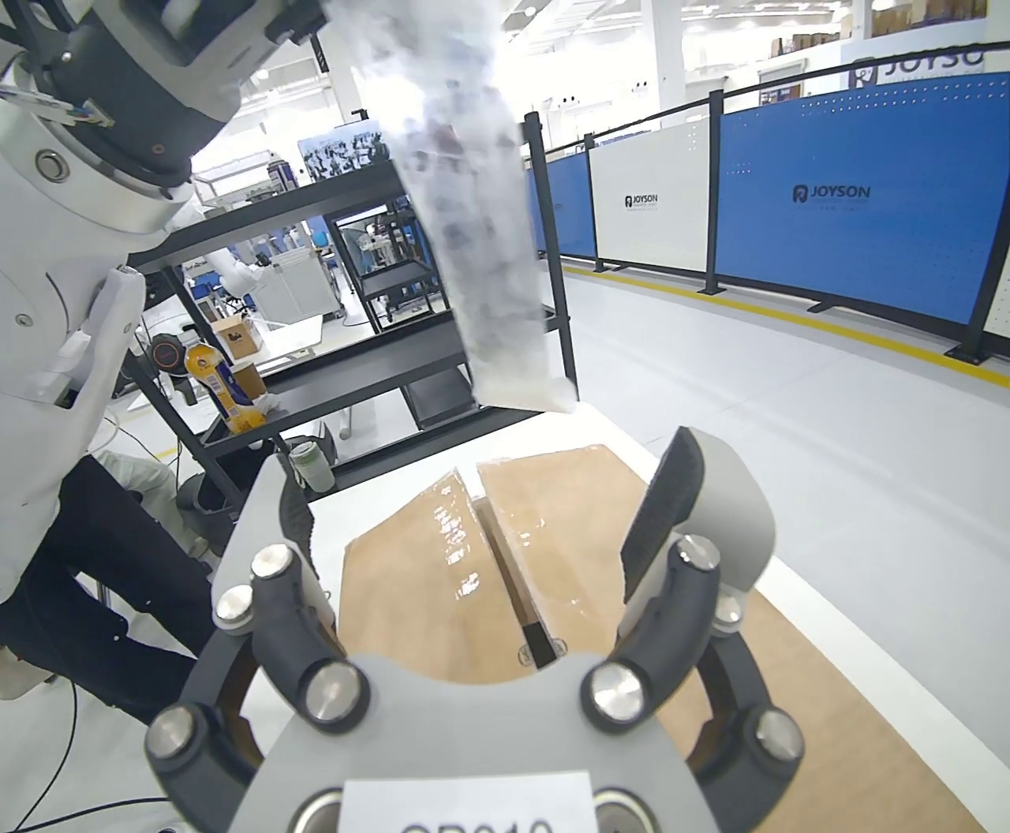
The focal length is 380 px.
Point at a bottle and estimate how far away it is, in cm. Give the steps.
Pixel: (205, 363)
Endpoints: (193, 345), (250, 429)
Size in the image = sqrt((250 - 193)^2 + (429 - 345)^2) = 102 px
Physical size: about 17.8 cm
Distance = focal length * physical size / size in the image = 380 * 17.8 / 102 = 66.3 cm
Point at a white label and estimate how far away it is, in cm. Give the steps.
Pixel: (555, 802)
Endpoints: (342, 802), (592, 802)
Size in the image = 592 - 342 = 250 px
Physical size: about 3.5 cm
Distance = focal length * physical size / size in the image = 380 * 3.5 / 250 = 5.3 cm
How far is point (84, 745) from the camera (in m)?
1.105
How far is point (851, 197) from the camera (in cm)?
160.1
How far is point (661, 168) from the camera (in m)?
2.521
